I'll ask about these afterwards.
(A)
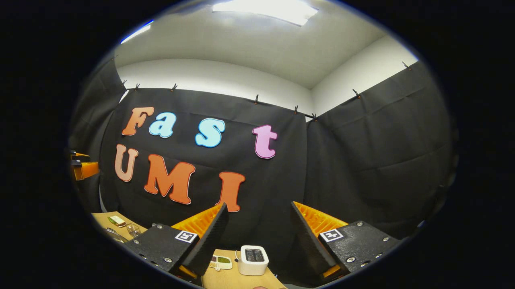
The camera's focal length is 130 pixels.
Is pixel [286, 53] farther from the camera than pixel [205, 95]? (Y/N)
Y.
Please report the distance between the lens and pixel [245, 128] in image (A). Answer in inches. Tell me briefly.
It's roughly 33.2 inches from the lens.
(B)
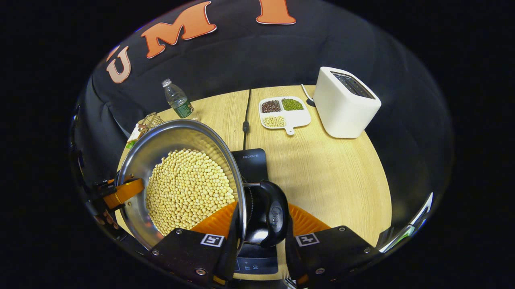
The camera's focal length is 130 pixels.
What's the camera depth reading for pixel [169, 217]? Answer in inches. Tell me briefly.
Roughly 6.1 inches from the viewpoint.
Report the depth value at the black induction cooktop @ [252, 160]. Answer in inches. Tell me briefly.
It's about 10.0 inches away.
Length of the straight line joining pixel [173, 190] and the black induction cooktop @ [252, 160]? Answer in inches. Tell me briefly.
Roughly 6.7 inches in a straight line.
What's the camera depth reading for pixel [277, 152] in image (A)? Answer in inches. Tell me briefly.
It's roughly 35.0 inches from the lens.
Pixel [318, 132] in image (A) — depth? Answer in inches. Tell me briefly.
38.2 inches from the camera.
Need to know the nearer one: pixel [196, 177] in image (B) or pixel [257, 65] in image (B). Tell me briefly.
Closer: pixel [196, 177] in image (B)
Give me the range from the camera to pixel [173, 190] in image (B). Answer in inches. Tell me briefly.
Roughly 7.3 inches from the viewpoint.
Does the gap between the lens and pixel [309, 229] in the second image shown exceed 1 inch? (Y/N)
Y.
